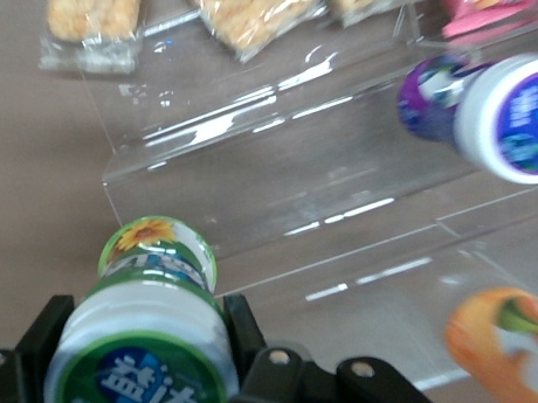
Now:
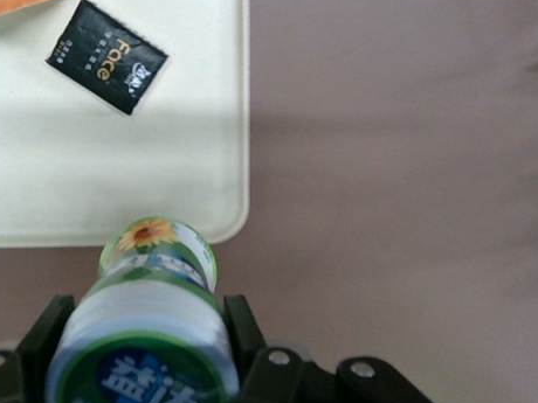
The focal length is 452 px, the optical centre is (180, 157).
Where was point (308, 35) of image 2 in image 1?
out of view
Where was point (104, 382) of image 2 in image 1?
moved
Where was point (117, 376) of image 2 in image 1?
moved
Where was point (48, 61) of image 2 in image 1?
out of view
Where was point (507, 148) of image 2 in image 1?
[110, 224]
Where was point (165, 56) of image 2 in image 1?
out of view
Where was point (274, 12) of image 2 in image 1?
out of view
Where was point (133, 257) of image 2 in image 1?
moved
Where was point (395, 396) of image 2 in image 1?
on the gripper
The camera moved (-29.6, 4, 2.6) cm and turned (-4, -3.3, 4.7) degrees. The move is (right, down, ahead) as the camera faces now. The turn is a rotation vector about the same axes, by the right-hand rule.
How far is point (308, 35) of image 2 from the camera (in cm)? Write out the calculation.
Same point in image 1: out of view, so can't triangulate
Depth by eye ≈ 34.0 cm
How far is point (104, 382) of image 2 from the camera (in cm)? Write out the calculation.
Same point in image 1: it moved, so can't triangulate
Depth by eye ≈ 11.3 cm
